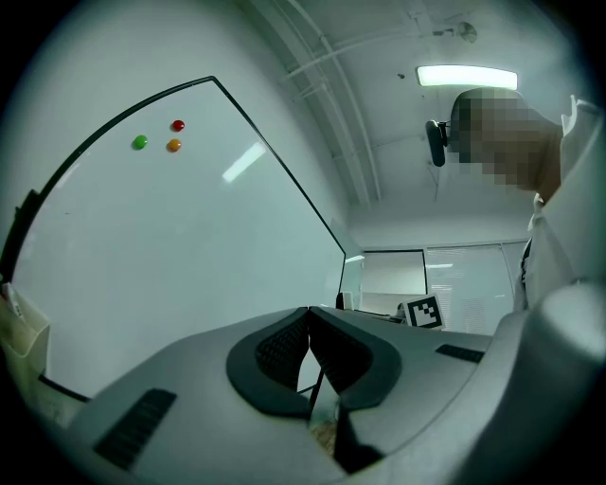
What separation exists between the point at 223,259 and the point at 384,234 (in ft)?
8.088

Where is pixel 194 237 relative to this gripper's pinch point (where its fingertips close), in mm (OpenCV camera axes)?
(-254, -62, 168)

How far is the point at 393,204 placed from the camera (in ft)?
7.801

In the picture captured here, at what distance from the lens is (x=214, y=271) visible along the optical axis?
311mm

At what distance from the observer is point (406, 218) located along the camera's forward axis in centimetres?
213.9

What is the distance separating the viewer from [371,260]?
7.051 feet

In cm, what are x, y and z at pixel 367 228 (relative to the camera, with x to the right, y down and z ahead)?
(115.3, -21.9, 242.6)

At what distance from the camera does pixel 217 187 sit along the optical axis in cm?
32.4

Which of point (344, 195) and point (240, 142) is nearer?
point (240, 142)

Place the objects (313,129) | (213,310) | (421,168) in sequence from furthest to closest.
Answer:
(421,168) > (313,129) > (213,310)

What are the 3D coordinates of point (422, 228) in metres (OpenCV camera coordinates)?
(1.942, -0.199, 1.928)

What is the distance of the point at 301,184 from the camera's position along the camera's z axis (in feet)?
4.297

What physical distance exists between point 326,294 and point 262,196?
60.7 cm

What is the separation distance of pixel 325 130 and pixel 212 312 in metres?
2.396

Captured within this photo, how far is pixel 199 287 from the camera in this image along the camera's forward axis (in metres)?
0.277

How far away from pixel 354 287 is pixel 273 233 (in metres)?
1.624

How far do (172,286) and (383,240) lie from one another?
2538 millimetres

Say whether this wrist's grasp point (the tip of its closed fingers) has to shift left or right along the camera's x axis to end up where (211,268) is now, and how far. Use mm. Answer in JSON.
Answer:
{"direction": "left", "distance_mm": 229}

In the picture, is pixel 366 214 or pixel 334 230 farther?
pixel 366 214

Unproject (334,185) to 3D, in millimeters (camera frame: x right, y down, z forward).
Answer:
(495, -886, 2152)

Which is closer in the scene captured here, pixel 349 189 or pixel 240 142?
pixel 240 142

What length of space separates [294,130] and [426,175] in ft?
7.605

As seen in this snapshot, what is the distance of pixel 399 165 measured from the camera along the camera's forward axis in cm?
195.1

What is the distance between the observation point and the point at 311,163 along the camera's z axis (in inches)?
60.31

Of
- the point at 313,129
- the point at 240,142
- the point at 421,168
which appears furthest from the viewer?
the point at 421,168

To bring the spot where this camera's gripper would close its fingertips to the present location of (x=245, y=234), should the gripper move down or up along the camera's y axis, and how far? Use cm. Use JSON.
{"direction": "up", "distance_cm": 7.2}

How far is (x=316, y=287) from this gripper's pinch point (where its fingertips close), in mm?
610
